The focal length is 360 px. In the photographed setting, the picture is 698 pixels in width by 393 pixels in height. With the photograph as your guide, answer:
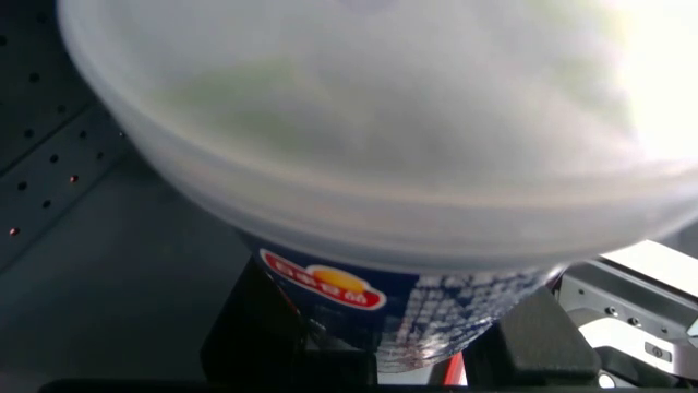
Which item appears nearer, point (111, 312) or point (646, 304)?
point (111, 312)

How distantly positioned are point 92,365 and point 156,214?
10.6 centimetres

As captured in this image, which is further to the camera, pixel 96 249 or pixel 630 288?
pixel 630 288

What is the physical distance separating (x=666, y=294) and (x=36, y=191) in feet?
2.04

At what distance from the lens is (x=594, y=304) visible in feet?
1.38

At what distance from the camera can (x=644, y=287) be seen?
0.42 meters

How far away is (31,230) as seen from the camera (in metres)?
0.25

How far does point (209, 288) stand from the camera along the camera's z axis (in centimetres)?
24.5

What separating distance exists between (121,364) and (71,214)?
122 mm

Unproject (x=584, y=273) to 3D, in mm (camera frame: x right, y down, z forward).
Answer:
(286, 89, 431)

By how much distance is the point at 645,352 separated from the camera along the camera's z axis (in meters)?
0.38

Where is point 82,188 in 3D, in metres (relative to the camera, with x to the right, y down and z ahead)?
(-0.204, -0.009, 0.272)

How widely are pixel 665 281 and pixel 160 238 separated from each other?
0.54 m

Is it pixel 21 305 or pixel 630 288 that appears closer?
pixel 21 305

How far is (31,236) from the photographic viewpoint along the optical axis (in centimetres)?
24.7

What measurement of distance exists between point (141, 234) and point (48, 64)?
12.2 centimetres

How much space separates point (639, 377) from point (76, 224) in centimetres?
54.4

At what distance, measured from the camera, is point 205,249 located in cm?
26.0

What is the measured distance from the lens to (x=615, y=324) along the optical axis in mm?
396

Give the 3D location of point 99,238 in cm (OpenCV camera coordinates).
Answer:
(-18.2, 2.8, 26.0)

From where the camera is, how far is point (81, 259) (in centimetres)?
25.1
